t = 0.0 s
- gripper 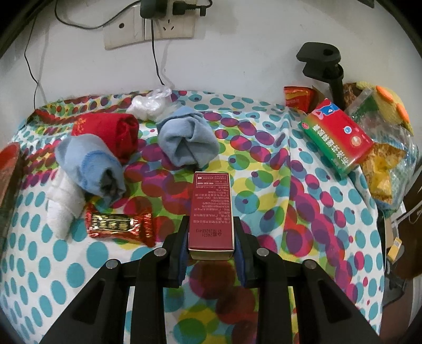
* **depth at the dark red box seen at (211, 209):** 10.8 centimetres.
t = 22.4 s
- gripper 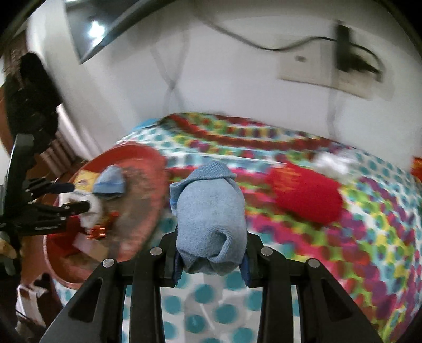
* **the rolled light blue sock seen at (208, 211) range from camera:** 8.5 centimetres.
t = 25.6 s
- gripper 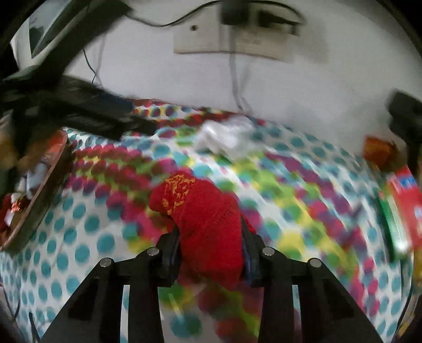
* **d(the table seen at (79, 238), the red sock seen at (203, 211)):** 15.9 centimetres.
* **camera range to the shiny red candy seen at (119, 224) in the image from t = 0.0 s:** 10.9 centimetres.
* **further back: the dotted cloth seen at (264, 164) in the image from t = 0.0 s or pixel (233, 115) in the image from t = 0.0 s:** Pixel (233, 115) in the image from t = 0.0 s.
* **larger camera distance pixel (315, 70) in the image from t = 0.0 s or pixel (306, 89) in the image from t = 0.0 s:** Pixel (306, 89) in the image from t = 0.0 s.
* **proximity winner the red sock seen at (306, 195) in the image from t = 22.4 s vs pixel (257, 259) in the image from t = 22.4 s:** Pixel (257, 259) in the image from t = 22.4 s.
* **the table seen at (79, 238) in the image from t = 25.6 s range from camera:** 13.2 centimetres.
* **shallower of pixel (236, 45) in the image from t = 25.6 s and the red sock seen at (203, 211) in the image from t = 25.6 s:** The red sock seen at (203, 211) in the image from t = 25.6 s.
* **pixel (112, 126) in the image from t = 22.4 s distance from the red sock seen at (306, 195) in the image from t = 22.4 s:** 81.7 centimetres.
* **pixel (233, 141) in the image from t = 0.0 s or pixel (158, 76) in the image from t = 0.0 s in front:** Pixel (233, 141) in the image from t = 0.0 s.
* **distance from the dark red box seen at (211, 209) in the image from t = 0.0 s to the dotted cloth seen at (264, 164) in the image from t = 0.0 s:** 10.3 centimetres.
